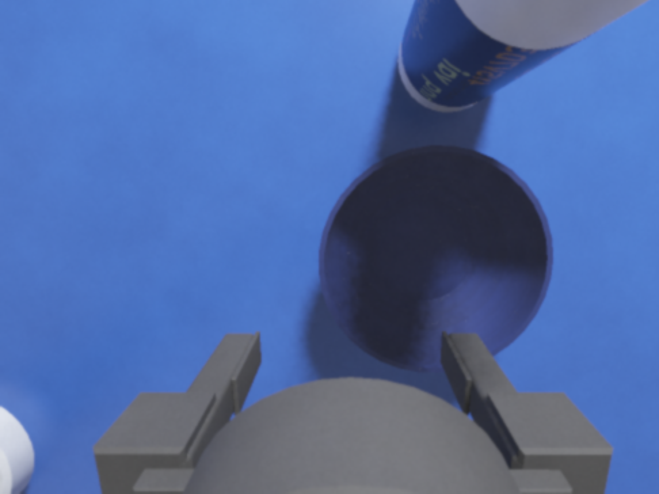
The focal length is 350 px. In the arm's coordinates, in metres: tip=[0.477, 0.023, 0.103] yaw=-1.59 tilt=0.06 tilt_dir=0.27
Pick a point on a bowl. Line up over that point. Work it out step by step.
Bowl: at (434, 255)
Going straight down, the gripper lands at: (352, 299)
Offset right in the picture ≈ 0.051 m
Offset up in the picture ≈ 0.022 m
Picture right, in the arm's axes = (cos(yaw), sin(yaw)) = (cos(-1.59), sin(-1.59)) = (-0.019, -1.000)
Picture up, in the arm's axes = (-sin(yaw), cos(yaw)) = (1.000, -0.019)
Move = offset right * picture right + offset up * picture up = 0.051 * (-0.019, -1.000) + 0.022 * (1.000, -0.019) = (0.021, -0.051) m
Goal = tip + move = (0.477, 0.023) + (0.021, -0.051) = (0.498, -0.028) m
Length of the move = sqrt(0.021^2 + (-0.051)^2) = 0.055 m
Lined up before moving (within 0.02 m)? 0.055 >= 0.02, so no
